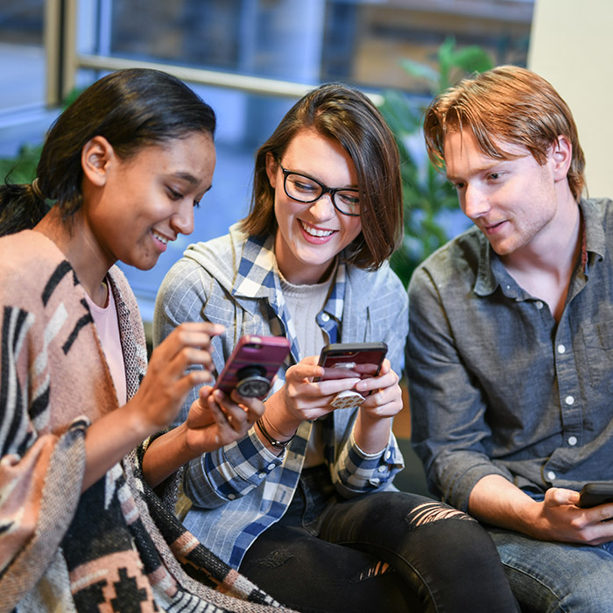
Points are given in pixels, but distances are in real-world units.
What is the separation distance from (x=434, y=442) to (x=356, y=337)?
34 centimetres

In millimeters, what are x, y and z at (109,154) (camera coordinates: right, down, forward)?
(-303, -233, 1224)

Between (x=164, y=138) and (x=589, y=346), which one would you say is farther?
(x=589, y=346)

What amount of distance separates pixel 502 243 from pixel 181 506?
2.96ft

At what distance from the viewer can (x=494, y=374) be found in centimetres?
187

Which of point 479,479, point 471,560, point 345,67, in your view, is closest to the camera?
point 471,560

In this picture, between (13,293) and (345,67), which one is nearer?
(13,293)

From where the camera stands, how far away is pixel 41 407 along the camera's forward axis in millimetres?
1144

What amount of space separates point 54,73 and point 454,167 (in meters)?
3.01

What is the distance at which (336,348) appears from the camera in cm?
132

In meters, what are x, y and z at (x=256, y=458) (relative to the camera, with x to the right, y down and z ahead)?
(-0.10, 0.29, 1.55)

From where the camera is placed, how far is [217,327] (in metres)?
1.16

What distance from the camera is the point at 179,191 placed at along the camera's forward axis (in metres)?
1.26

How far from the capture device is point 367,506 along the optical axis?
1.65 metres

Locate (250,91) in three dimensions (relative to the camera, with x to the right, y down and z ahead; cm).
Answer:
(-27, -105, 388)

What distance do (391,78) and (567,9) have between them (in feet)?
5.71

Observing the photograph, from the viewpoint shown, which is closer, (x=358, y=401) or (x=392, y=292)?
(x=358, y=401)

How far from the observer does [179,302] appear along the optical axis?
1648 millimetres

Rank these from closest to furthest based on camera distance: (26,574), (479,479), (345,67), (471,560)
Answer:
(26,574), (471,560), (479,479), (345,67)

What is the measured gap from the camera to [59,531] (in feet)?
3.54

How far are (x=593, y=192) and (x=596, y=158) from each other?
0.11 meters

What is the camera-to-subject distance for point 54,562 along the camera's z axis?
115cm

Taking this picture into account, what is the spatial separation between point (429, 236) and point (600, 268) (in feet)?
5.29
